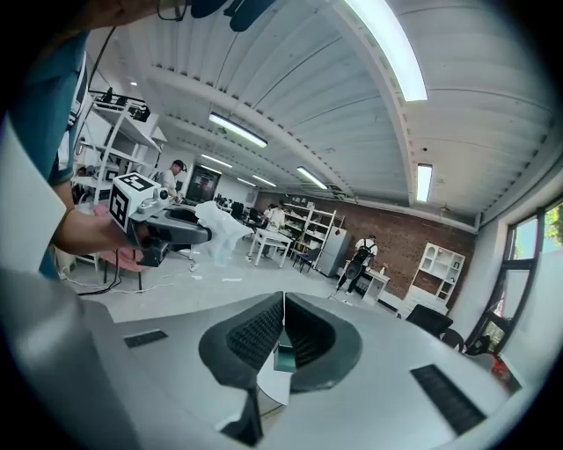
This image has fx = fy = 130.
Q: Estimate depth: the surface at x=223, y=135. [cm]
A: Maybe 329.8 cm.
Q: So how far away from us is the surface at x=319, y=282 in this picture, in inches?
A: 128.0 in or so.
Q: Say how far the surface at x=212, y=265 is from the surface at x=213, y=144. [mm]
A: Best guess: 4235 mm.
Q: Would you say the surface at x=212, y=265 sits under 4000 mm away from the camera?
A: yes
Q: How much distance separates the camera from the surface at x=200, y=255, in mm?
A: I'd estimate 2500 mm.
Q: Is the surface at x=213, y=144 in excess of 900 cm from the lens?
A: no
